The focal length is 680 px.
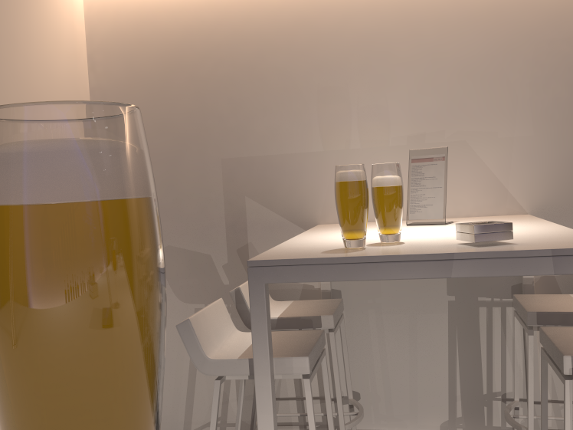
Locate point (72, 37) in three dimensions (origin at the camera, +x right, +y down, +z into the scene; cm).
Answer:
(-111, -93, 347)

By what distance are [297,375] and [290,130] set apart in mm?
1515

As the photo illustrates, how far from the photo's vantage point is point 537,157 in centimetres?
323

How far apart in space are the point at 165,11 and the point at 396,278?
2260 mm

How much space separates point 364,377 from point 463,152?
1215 millimetres

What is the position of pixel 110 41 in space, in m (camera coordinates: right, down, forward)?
(-0.94, -0.93, 3.59)

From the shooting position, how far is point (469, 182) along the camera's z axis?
3.30 meters

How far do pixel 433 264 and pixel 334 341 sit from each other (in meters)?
1.07

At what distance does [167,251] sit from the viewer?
3.60 metres

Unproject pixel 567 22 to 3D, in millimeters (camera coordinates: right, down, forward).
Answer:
(1291, -886, 3178)

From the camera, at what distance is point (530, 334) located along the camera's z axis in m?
2.71

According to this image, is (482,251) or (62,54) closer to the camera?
(482,251)

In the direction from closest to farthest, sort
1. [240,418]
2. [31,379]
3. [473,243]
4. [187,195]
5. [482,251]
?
1. [31,379]
2. [482,251]
3. [473,243]
4. [240,418]
5. [187,195]

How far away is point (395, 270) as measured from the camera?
1.90 meters

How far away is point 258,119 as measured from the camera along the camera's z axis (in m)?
3.47

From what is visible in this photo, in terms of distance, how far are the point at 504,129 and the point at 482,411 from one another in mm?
1354

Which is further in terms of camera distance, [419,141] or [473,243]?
[419,141]

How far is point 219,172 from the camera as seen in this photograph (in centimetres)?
352

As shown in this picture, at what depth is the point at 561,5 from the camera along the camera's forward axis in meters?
3.18

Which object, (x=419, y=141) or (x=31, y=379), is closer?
(x=31, y=379)

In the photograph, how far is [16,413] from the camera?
0.34m

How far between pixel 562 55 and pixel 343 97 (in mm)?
1022

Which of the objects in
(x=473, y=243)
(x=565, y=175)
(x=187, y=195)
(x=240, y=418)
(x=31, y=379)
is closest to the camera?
(x=31, y=379)
